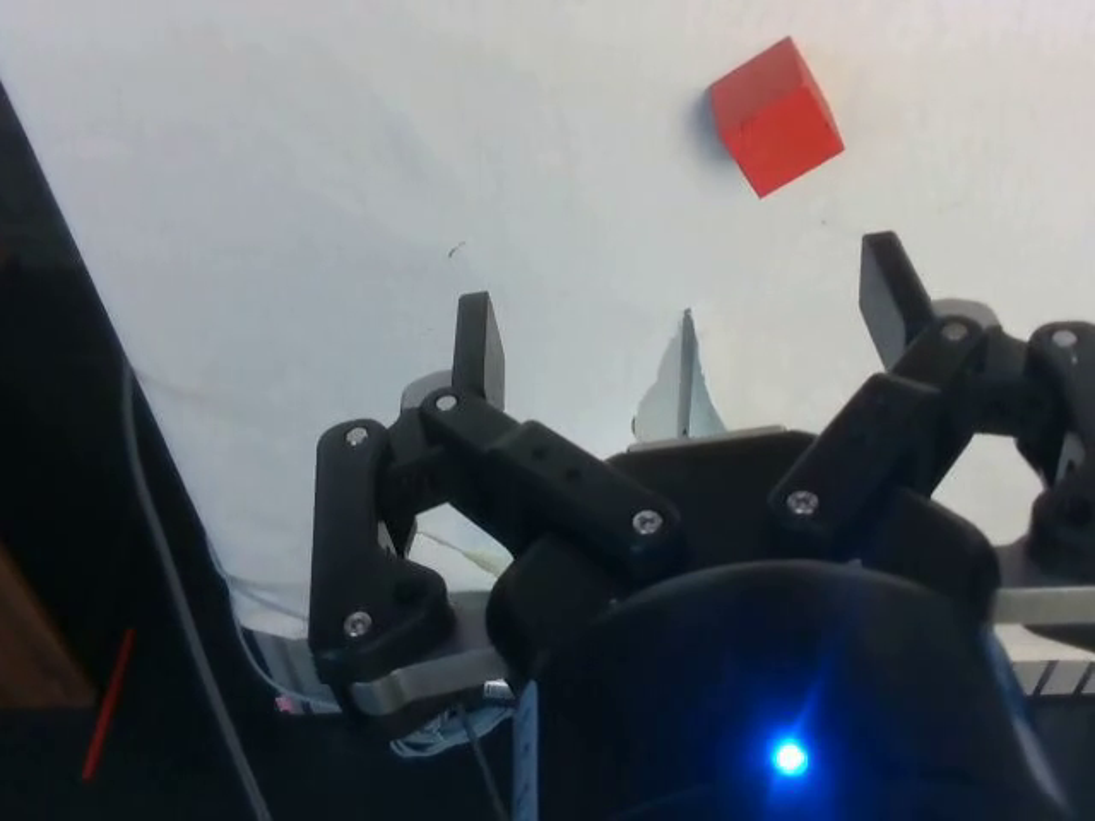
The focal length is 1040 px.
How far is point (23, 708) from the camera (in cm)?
111.3
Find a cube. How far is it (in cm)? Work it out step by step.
Location: (777, 117)
Edges: (740, 65), (803, 173)
Size in the image = √((803 - 740)² + (173 - 65)²) = 125 px
Actual size ≈ 6.8 cm
Depth = focal length × actual size / size in the image = 1040 × 6.8 / 125 = 56.6 cm
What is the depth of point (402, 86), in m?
0.571
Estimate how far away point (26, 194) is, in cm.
147.6
